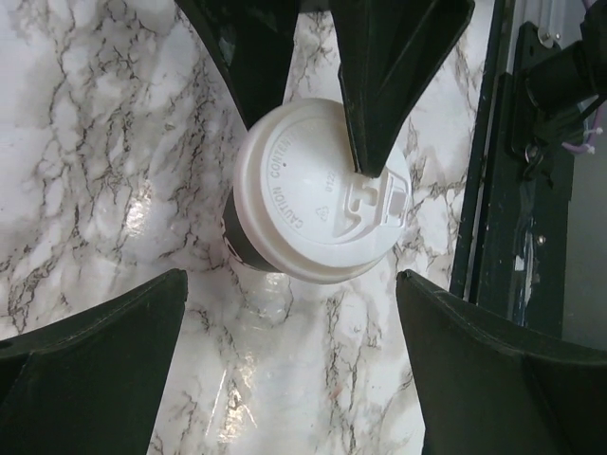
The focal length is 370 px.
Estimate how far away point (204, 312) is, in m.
0.252
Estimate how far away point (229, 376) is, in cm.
25.2
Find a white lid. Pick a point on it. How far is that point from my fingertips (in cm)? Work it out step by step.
Where the fingertips would meet: pixel (290, 278), depth ~ 14.9 cm
White lid: pixel (319, 220), depth ~ 16.3 cm
Ahead = object depth - fingertip depth = 16.3 - 14.9 = 1.4 cm
Right of the fingertips ~ 1.2 cm
Down from the fingertips ~ -2.4 cm
Straight-line distance = sqrt(ahead**2 + right**2 + down**2) = sqrt(1.4**2 + 1.2**2 + (-2.4)**2) = 3.0 cm
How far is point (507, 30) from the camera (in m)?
0.464
